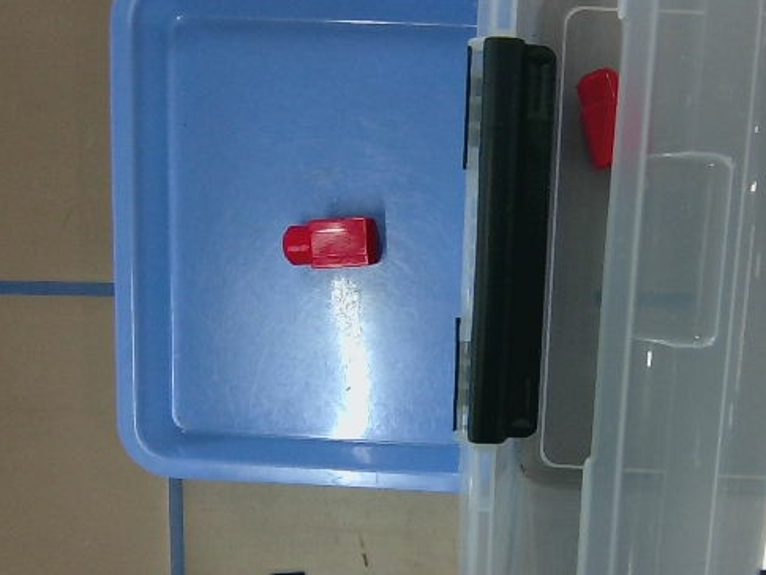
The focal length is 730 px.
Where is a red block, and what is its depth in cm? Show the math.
Location: (332, 242)
Edge pixels: (283, 246), (378, 240)
Size in the image = sqrt((378 - 283)**2 + (246 - 240)**2) = 95 px
True size ~ 6.1 cm
Distance = focal length * true size / size in the image = 730 * 6.1 / 95 = 46.9 cm
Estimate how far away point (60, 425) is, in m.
0.522
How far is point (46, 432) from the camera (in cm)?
52.3
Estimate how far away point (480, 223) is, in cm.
32.3
